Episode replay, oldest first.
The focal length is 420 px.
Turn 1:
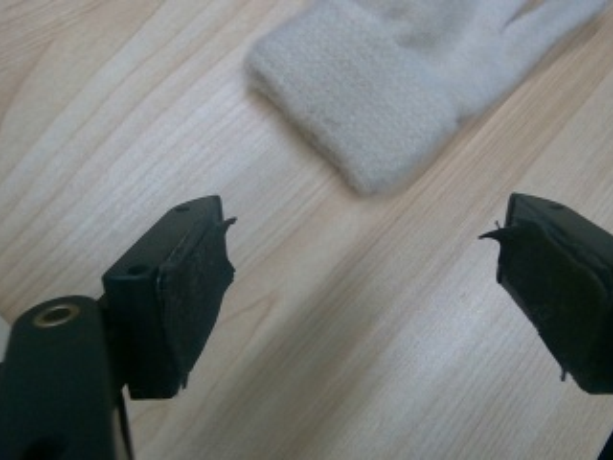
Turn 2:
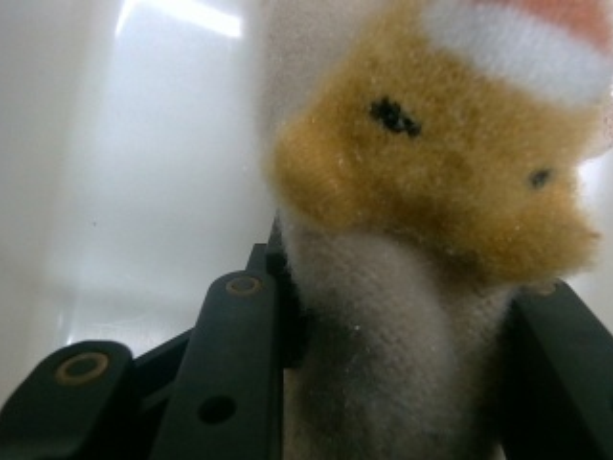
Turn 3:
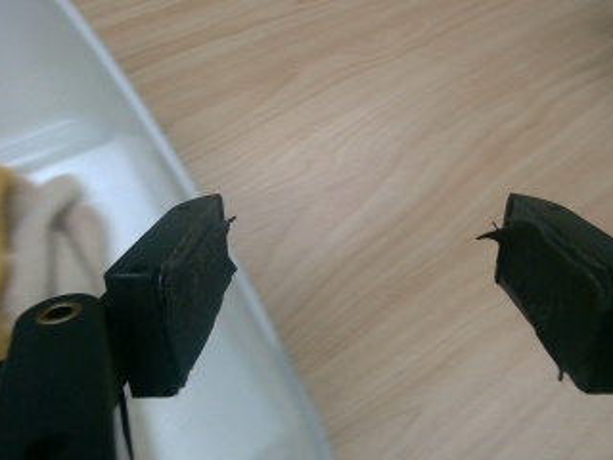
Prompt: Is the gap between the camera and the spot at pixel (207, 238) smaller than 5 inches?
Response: Yes.

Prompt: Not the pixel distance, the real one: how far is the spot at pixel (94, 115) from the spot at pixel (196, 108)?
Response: 2.5 inches.

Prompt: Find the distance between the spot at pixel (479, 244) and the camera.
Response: 10.3 inches.

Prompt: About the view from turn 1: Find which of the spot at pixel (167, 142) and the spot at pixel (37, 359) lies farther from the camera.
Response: The spot at pixel (167, 142).

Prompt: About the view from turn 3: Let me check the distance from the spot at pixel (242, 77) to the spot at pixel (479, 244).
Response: 8.0 inches.

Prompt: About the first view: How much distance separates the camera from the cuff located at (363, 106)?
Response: 6.2 inches.

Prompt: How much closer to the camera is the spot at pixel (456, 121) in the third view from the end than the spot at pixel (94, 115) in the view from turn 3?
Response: 4.5 inches.

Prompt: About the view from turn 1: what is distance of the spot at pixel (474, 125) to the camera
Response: 6.9 inches.

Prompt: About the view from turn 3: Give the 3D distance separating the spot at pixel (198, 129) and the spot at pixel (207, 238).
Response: 8.3 inches.

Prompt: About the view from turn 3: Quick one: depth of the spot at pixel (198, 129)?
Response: 11.2 inches.

